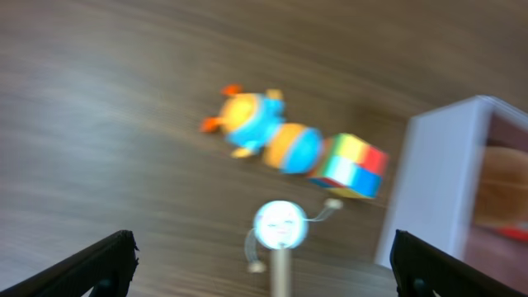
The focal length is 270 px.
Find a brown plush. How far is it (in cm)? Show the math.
Location: (501, 203)
Edge pixels: (500, 147), (500, 226)
Span in pixels = 226 − 147 = 79 px
Real span ≈ 8.4 cm
Depth = focal length × real span / span in pixels = 270 × 8.4 / 79 = 28.7 cm
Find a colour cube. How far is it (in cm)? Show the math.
Location: (347, 172)
Edge pixels: (324, 154), (379, 182)
Span in pixels = √((379 − 324)² + (182 − 154)²) = 62 px
Real span ≈ 6.1 cm
Depth = focal length × real span / span in pixels = 270 × 6.1 / 62 = 26.6 cm
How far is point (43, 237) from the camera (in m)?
0.236
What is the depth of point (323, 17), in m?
0.341
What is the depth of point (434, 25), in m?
0.384
